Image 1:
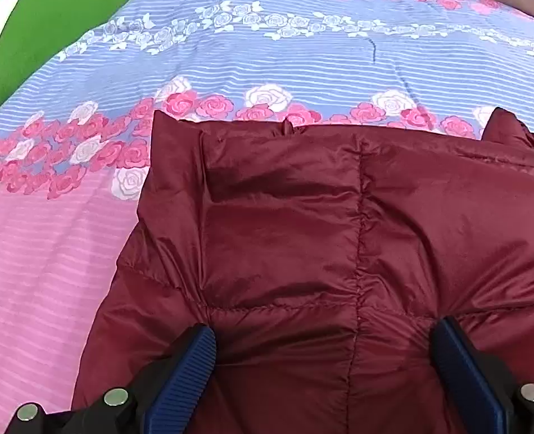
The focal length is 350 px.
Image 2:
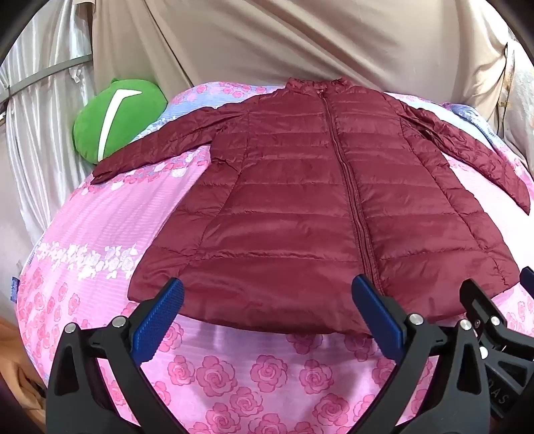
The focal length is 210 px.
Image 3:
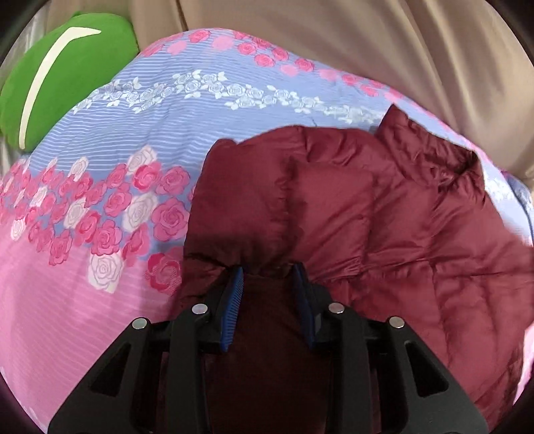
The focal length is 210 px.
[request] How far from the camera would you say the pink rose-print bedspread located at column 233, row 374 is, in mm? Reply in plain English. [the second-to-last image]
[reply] 138 mm.
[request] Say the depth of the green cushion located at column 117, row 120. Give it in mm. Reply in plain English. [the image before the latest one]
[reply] Its depth is about 468 mm.
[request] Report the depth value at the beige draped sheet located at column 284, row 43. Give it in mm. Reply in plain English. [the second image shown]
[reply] Estimated at 440 mm.
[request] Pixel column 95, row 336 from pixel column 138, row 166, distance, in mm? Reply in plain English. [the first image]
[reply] About 144 mm, straight-line.
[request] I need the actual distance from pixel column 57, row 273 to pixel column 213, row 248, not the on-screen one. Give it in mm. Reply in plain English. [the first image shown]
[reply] That's roughly 113 mm.
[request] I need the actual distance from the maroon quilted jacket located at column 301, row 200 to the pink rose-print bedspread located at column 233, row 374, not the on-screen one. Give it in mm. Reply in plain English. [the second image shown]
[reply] I get 198 mm.
